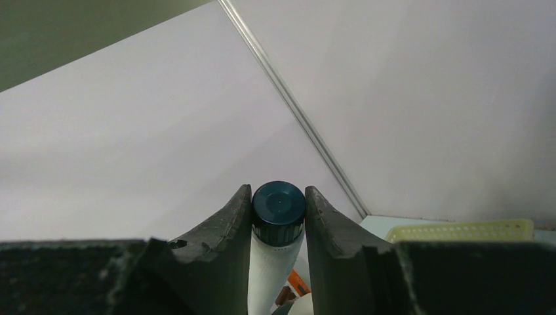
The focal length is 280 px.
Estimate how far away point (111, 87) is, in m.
0.81
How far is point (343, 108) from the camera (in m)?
0.85
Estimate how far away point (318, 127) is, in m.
1.00
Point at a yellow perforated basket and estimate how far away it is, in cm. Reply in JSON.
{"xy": [499, 230], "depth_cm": 54.9}
